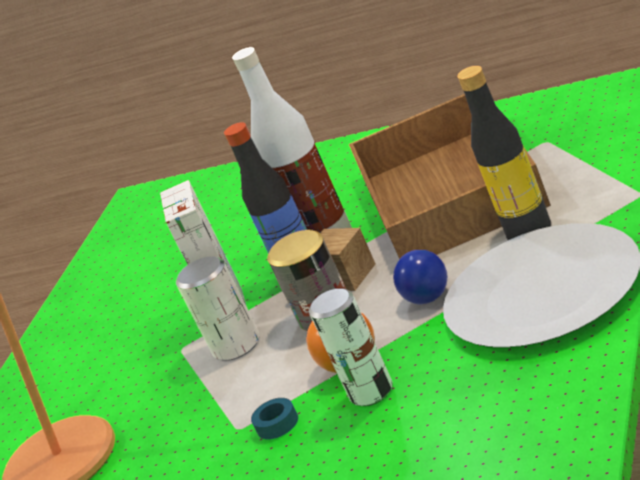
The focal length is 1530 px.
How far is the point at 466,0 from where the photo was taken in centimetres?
445.3

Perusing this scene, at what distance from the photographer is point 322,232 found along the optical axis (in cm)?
200.3

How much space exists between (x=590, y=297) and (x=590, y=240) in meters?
0.110

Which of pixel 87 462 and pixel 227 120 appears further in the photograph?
pixel 227 120

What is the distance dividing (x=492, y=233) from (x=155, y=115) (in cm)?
279.8

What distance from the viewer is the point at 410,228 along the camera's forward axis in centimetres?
193.8

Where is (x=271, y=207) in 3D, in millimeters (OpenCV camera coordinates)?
(-63, -42, 1973)

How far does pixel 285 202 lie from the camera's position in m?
1.982

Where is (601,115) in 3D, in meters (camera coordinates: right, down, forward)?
(0.389, -0.172, 2.110)

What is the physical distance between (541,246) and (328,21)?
9.755ft

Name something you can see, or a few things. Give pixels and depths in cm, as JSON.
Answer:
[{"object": "bottle", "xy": [290, 149], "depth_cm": 199.1}, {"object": "can", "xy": [218, 308], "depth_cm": 189.4}]

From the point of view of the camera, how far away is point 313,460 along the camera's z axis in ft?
5.538

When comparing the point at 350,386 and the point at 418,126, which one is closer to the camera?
the point at 350,386

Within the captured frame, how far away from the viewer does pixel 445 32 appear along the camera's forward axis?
4.311 meters

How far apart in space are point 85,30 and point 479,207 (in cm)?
391.7

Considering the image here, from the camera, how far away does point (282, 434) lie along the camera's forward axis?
68.92 inches

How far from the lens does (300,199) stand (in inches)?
79.72

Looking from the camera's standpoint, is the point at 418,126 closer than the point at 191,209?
No
